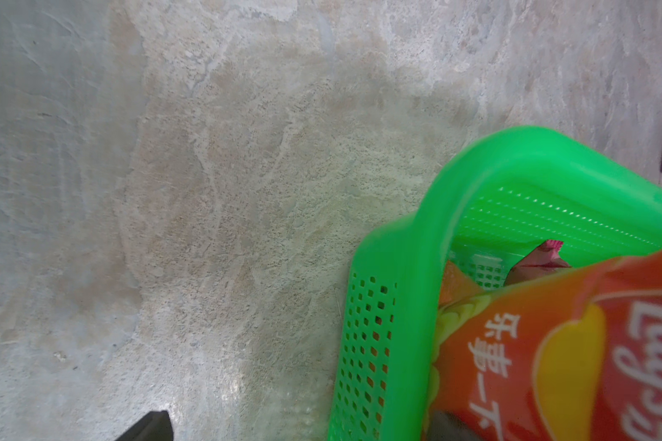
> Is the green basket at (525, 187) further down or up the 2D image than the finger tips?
Up
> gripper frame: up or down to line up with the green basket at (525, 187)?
Up
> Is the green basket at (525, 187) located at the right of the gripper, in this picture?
Yes
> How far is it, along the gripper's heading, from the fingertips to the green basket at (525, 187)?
3.2 inches
